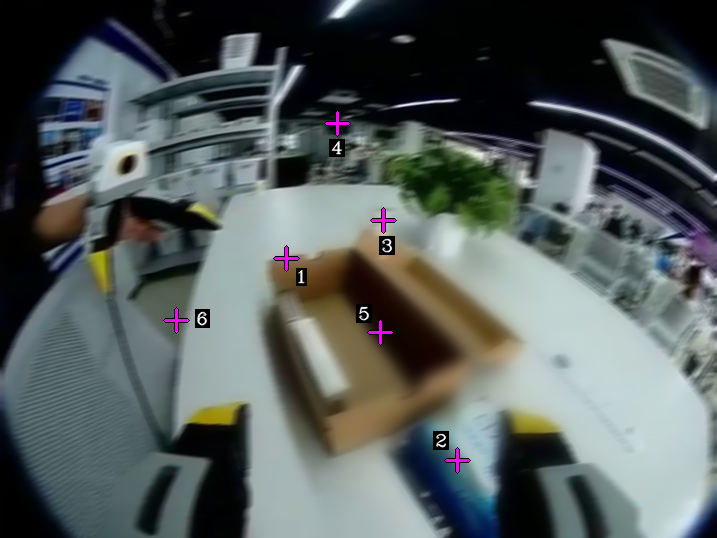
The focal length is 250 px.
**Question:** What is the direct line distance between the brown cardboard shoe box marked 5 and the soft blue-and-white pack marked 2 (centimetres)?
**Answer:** Around 23.4cm, point to point.

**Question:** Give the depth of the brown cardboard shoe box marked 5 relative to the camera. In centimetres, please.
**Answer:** Approximately 36.8cm.

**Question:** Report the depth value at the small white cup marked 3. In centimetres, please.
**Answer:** 75.6cm from the camera.

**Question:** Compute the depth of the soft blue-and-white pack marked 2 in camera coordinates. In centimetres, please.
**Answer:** Looks like 14.7cm.

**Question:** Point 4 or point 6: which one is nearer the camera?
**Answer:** Point 6 is the nearer one.

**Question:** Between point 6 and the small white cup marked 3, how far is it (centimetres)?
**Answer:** I get 161.7cm.

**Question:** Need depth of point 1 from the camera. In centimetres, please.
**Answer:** It's roughly 39.6cm from the lens.

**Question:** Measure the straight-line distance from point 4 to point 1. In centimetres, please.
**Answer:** It comes to 652.0cm.

